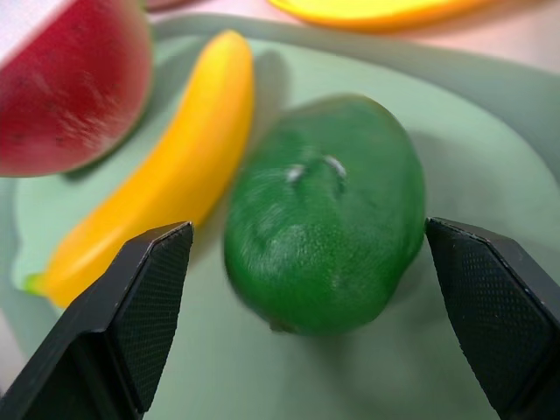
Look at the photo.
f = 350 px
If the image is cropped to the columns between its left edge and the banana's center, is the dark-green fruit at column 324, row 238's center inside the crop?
No
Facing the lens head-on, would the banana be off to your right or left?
Right
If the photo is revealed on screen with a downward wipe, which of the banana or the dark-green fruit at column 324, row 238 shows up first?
The banana
